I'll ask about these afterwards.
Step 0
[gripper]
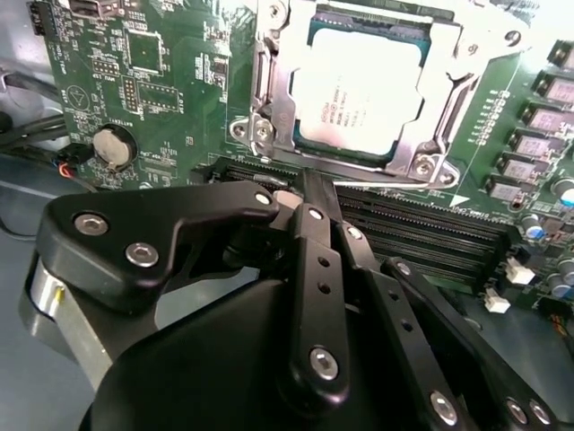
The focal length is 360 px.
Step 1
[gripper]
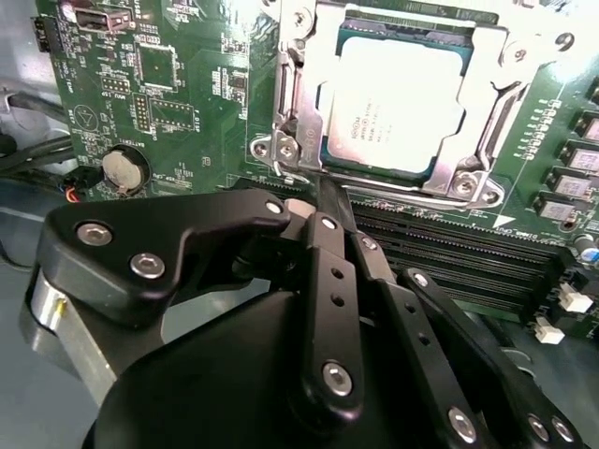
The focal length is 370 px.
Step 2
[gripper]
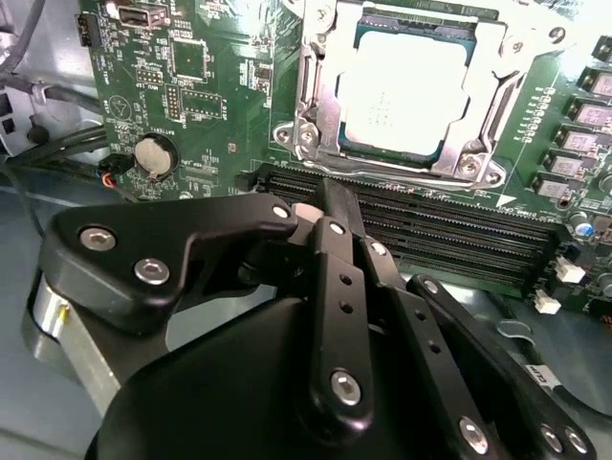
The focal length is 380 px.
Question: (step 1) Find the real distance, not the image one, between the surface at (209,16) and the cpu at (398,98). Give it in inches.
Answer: Around 2.9 inches, point to point.

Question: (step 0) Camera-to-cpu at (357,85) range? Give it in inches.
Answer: 5.3 inches.

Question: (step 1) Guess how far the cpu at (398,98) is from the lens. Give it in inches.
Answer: I'd estimate 5.0 inches.

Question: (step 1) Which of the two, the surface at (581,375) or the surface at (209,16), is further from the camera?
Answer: The surface at (581,375), by depth.

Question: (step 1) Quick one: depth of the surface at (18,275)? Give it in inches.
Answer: It's roughly 6.8 inches from the lens.

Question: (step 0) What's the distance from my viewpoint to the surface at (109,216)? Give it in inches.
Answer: The camera is 3.1 inches from the surface at (109,216).

